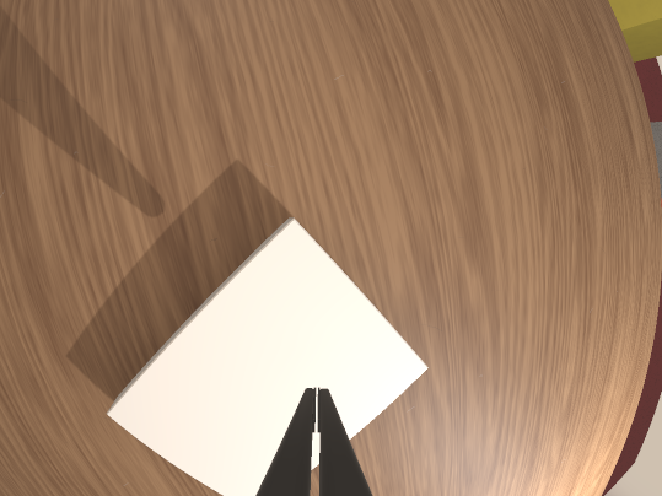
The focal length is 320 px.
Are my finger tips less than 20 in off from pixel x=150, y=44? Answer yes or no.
Yes

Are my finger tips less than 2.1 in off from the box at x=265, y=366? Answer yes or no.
Yes

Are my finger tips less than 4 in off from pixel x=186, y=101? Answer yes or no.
No

